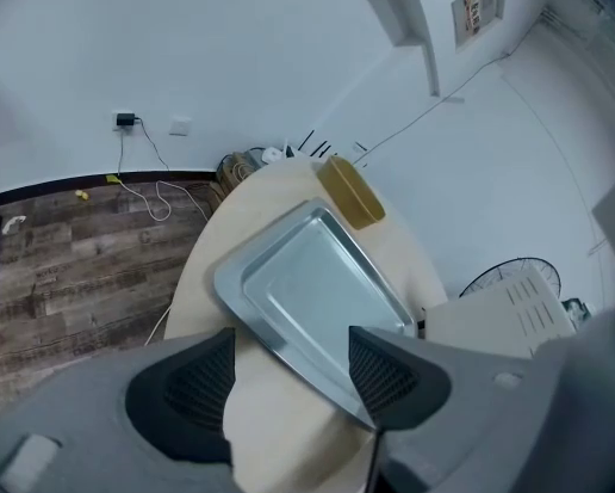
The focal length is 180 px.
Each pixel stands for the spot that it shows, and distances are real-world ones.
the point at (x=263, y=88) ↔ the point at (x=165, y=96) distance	451 millimeters
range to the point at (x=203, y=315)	122 millimeters
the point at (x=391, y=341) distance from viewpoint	68 millimeters
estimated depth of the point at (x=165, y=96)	461 millimeters
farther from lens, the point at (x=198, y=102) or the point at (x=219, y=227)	the point at (x=198, y=102)
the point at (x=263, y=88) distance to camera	678 millimeters
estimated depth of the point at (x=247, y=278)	160 millimeters
